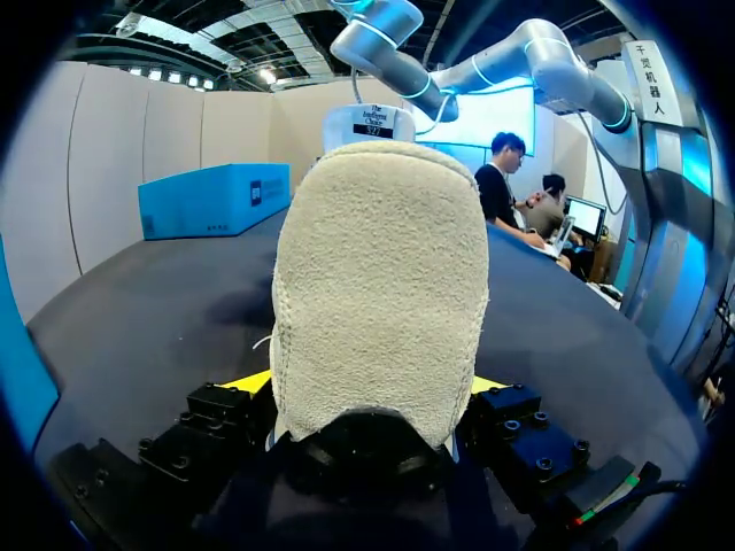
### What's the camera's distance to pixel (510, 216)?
121.9 centimetres

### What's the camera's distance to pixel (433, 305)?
6.2 centimetres

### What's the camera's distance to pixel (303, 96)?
201.3 centimetres

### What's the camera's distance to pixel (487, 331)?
19.1 centimetres

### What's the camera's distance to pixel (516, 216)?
135.5 centimetres

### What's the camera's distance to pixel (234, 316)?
19.2 centimetres

